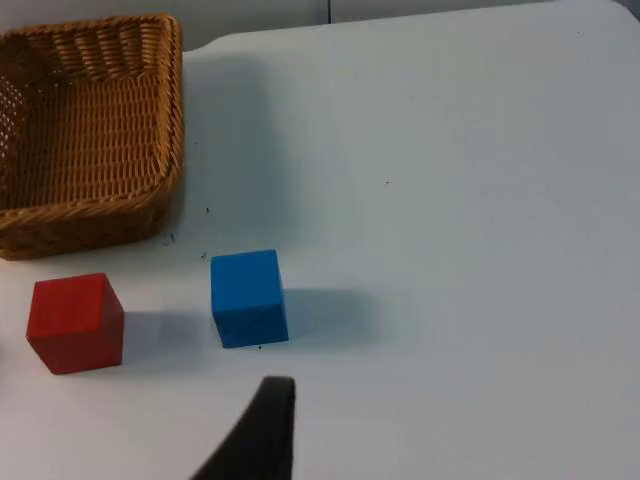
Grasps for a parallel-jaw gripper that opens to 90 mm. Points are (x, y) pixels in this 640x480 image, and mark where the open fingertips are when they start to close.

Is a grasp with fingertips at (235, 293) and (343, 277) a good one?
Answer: No

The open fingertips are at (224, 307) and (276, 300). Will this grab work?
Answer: No

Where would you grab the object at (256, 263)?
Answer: [[203, 310], [297, 297]]

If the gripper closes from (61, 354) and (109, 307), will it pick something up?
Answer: No

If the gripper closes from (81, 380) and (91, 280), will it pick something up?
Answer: Yes

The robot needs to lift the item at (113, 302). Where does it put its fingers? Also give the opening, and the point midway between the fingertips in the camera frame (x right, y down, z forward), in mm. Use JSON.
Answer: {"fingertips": [[39, 375], [128, 290]], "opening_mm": 86, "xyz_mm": [-170, 53, 449]}

